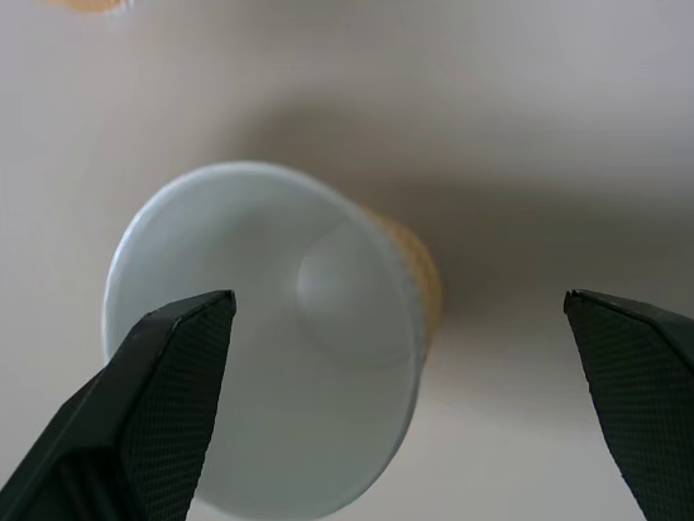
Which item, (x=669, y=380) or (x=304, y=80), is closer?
(x=669, y=380)

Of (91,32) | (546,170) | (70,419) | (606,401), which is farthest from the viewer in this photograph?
(91,32)

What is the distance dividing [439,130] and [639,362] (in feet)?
0.361

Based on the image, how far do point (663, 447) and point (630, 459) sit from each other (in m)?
0.010

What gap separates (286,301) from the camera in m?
0.165

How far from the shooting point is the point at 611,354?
86mm

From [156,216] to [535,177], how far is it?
11.4cm

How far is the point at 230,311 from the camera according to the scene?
100 millimetres

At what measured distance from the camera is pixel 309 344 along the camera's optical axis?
0.541 ft

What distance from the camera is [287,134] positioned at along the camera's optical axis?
0.625 feet

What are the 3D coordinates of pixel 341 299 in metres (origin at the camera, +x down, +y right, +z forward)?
(0.014, -0.002, 0.177)

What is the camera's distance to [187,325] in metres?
0.077

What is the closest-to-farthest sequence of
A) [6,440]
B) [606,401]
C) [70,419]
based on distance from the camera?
[70,419] → [606,401] → [6,440]

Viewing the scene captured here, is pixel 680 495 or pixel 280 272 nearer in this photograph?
pixel 680 495

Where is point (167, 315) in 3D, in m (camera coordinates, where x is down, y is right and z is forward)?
(0.009, -0.029, 0.080)

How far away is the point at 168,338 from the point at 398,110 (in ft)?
0.418

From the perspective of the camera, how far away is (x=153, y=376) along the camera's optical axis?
0.214ft

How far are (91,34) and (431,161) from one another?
166 mm

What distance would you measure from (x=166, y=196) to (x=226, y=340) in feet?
0.112

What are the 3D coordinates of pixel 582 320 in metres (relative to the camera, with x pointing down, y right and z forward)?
(0.012, 0.046, 0.098)

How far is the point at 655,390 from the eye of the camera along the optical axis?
0.241 ft

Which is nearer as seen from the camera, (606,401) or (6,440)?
(606,401)

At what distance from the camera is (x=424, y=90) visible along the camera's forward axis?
170 millimetres
